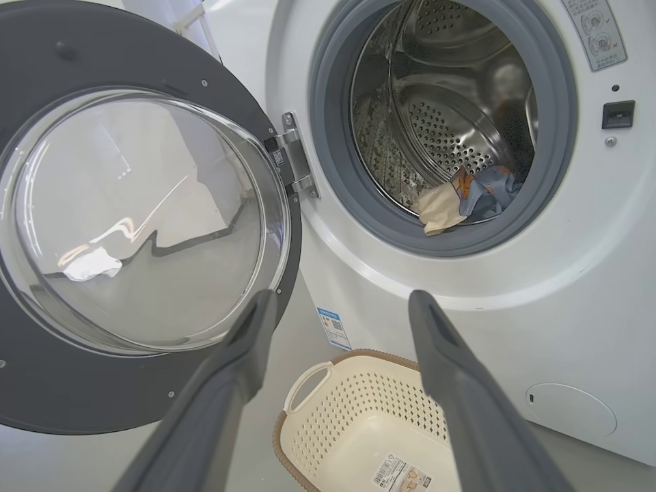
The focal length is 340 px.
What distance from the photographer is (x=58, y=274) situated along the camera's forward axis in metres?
0.305

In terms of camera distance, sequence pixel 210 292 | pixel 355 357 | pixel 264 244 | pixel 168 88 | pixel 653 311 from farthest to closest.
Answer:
pixel 355 357 > pixel 264 244 > pixel 210 292 > pixel 168 88 > pixel 653 311

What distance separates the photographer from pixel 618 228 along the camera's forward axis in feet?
0.930

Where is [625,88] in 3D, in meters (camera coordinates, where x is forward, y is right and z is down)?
(0.241, 0.227, -0.121)

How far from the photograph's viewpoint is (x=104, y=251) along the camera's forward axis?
335mm

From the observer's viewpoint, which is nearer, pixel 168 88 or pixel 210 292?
pixel 168 88

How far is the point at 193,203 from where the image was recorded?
0.399 m

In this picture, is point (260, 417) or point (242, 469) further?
point (260, 417)

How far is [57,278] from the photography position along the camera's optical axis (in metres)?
0.304

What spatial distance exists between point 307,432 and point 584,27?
57.2 cm

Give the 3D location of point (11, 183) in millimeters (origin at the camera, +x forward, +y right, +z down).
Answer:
(267, -262, -52)

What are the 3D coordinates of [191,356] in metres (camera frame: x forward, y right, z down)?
(0.396, -0.163, 0.132)

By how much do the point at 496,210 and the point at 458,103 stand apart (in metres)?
0.232

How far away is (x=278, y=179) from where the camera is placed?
0.476 m

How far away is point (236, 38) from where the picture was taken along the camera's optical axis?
0.446 meters

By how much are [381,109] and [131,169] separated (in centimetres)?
44.9

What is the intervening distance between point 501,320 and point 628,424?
7.07 inches

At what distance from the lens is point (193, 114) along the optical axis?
379mm

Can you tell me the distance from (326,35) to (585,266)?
372 mm

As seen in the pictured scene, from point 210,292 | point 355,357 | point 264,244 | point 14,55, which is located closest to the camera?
point 14,55

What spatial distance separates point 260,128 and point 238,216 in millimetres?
125

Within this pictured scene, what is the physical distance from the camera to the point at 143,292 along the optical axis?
363 mm

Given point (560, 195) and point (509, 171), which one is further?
point (509, 171)
